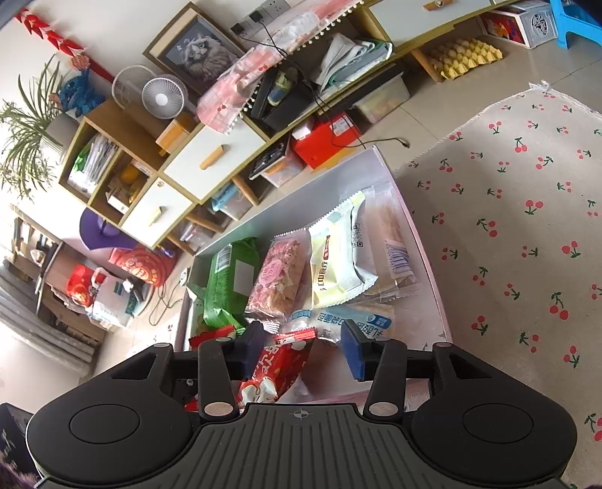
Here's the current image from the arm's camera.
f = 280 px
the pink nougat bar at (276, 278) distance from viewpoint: 0.235 m
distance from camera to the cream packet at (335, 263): 0.199 m
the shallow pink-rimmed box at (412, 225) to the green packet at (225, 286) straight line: 0.175 m
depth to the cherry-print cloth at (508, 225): 0.160 m
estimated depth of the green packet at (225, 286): 0.258 m
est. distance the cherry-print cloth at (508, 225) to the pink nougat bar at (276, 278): 0.188 m
